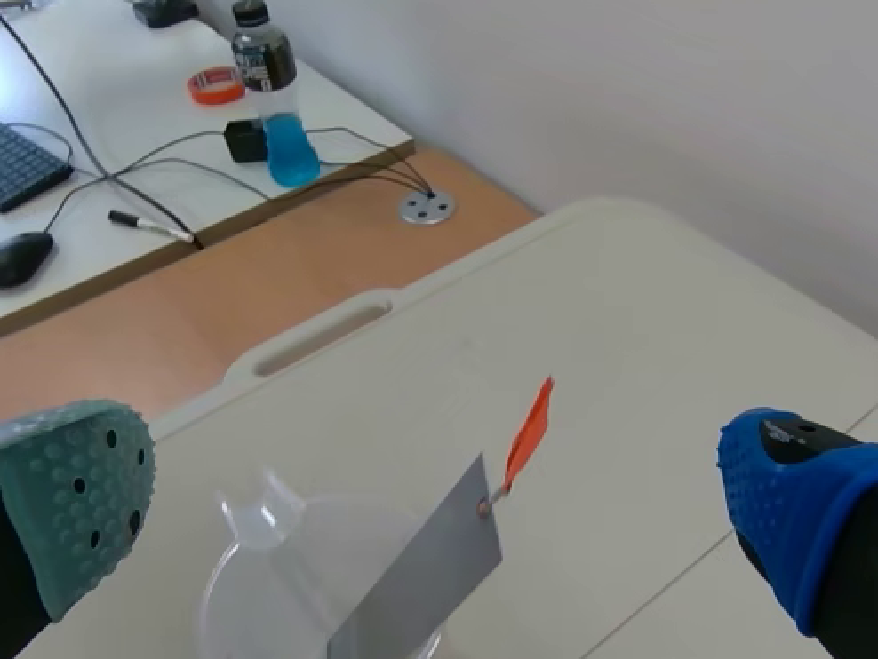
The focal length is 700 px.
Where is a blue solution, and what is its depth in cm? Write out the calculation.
Pixel: (295, 166)
Opposite edges: (267, 160), (309, 139)
Apparent span = sqrt((309 - 267)^2 + (160 - 139)^2) = 47 px
Actual span: about 6.2 cm
Distance = focal length * actual span / apparent span = 700 * 6.2 / 47 = 92.3 cm
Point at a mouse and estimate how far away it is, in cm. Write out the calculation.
Pixel: (15, 260)
Opposite edges: (0, 243), (33, 276)
Apparent span = sqrt((33 - 0)^2 + (276 - 243)^2) = 47 px
Actual span: about 5.8 cm
Distance = focal length * actual span / apparent span = 700 * 5.8 / 47 = 86.4 cm
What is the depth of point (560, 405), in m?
0.43
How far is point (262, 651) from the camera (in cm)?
28.6
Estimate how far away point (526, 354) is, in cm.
45.5
